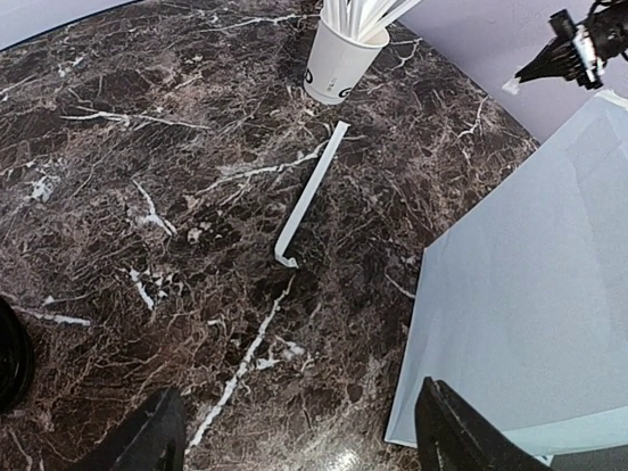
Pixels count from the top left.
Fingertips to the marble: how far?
About 34.2cm.
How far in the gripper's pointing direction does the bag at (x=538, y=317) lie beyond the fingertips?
The bag is 9.0cm ahead.
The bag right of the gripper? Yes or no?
yes
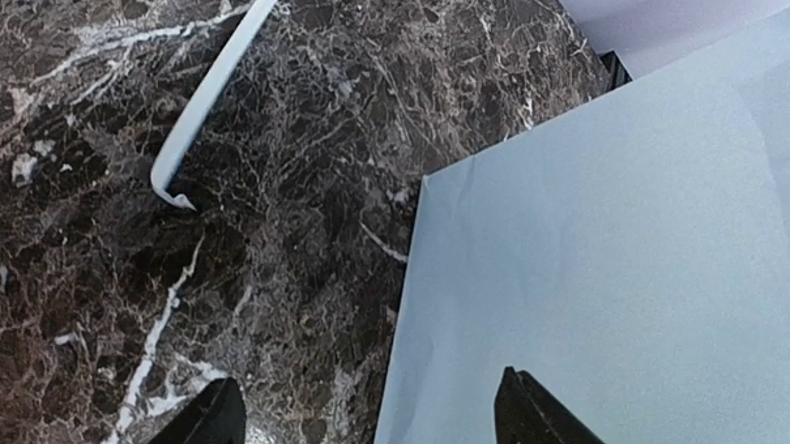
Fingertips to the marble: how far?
About 30.2cm.
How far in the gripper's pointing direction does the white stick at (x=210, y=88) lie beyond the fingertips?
The white stick at (x=210, y=88) is 17.3cm ahead.
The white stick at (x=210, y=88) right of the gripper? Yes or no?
no
